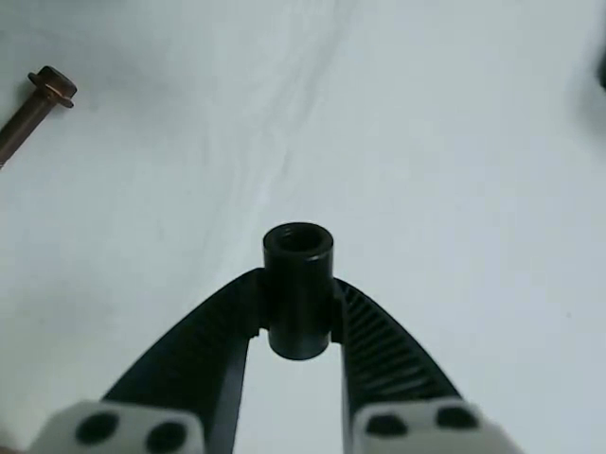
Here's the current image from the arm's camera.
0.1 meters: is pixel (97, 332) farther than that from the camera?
yes
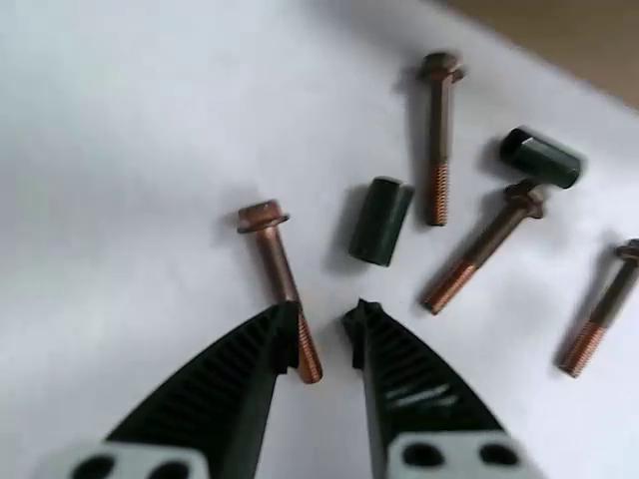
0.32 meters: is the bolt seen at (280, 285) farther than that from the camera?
no
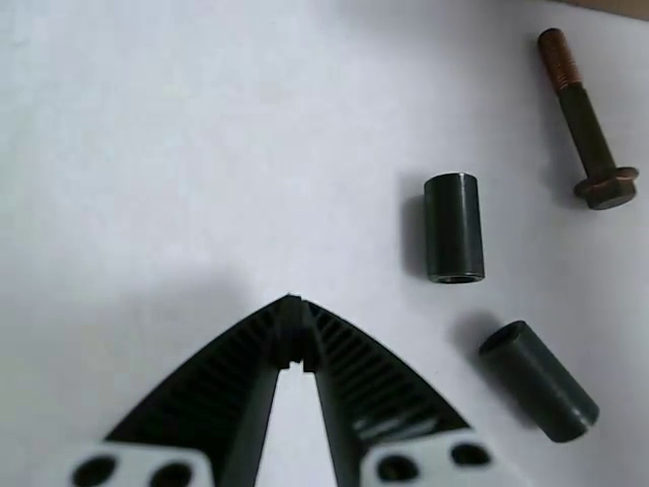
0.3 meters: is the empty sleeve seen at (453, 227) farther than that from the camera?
no
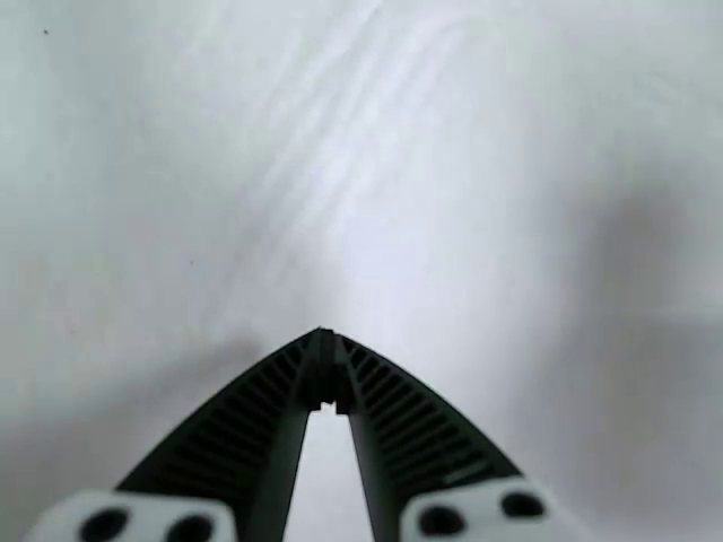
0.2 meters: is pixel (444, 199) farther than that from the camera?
no
